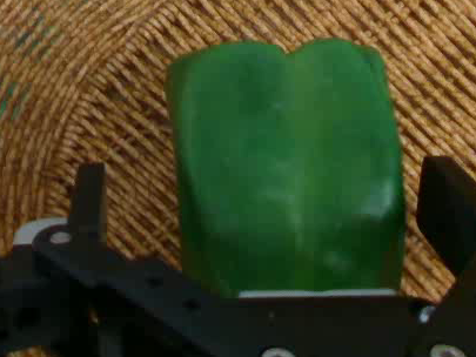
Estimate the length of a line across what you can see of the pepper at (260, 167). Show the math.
Real size: about 5.4 cm
Edge pixels: (177, 171), (399, 162)
Size in the image = sqrt((399 - 177)^2 + (171 - 162)^2) = 222 px
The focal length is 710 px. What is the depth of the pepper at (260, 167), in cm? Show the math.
Distance = focal length * real size / size in the image = 710 * 5.4 / 222 = 17.3 cm
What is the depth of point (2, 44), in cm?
23.9
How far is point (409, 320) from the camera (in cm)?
11.2
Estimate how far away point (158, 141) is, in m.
0.25
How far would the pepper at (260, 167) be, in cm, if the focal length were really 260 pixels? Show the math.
Distance = focal length * real size / size in the image = 260 * 5.4 / 222 = 6.3 cm
